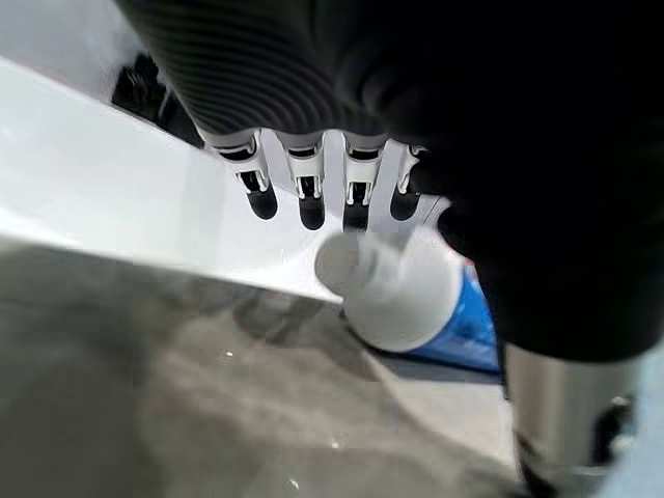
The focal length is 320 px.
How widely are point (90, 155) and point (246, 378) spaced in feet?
1.135

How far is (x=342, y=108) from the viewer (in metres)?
0.078

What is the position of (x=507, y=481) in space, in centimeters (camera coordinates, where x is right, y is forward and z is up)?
(8.9, 17.2, -11.3)

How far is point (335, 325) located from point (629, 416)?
9.7 cm

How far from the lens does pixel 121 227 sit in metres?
0.354

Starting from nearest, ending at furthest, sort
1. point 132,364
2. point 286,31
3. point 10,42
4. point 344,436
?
point 286,31 → point 132,364 → point 344,436 → point 10,42

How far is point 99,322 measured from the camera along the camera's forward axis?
0.094 m

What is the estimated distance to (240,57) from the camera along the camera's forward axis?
0.204ft

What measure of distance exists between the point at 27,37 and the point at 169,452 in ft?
1.569

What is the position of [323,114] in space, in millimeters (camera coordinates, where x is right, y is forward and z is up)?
(-4, 81, 39)

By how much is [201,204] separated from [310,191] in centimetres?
29.2

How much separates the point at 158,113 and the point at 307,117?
0.406 meters

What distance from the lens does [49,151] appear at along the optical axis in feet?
0.987

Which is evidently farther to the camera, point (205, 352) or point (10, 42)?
point (10, 42)

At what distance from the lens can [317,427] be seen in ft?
0.331

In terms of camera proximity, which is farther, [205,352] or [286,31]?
[205,352]

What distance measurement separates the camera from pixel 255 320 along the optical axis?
0.414ft

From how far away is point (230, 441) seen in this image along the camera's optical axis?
0.080 m

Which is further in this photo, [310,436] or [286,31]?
[310,436]

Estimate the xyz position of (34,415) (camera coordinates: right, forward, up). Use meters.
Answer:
(-0.080, 0.084, -0.039)

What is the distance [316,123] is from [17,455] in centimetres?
10.9

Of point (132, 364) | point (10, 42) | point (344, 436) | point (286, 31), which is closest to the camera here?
point (286, 31)

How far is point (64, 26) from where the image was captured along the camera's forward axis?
0.347m
